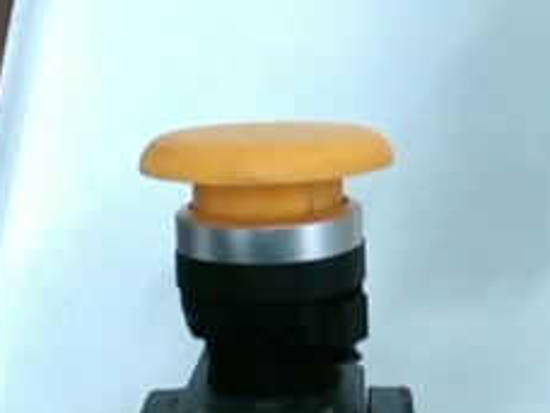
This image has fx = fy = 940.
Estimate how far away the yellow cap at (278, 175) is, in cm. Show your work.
Physical size ≈ 3.0 cm
Edge pixels: (148, 175), (350, 175)
Apparent size = 350 - 148 = 202 px
Depth = focal length * physical size / apparent size = 940 * 3.0 / 202 = 14.0 cm
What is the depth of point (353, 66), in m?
0.226
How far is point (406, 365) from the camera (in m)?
0.243
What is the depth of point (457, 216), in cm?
23.6
